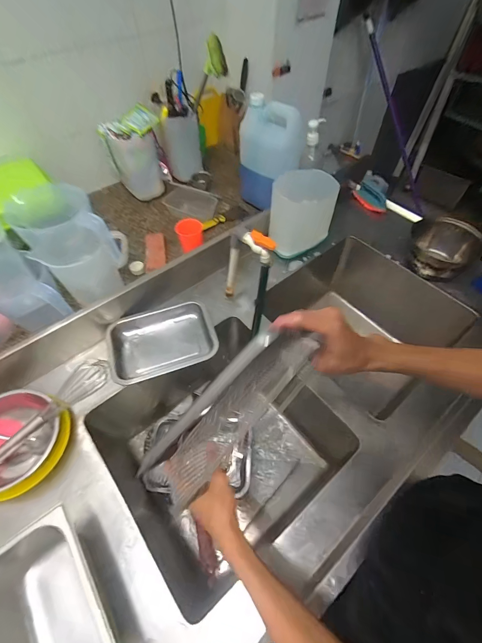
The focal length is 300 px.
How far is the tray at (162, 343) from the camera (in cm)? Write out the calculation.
Edge pixels: (109, 360), (214, 328)
Actual size ≈ 28.6 cm
Size in pixels = √((214 - 109)² + (360 - 328)²) = 110 px
Depth = focal length · actual size / size in pixels = 300 · 28.6 / 110 = 78.0 cm
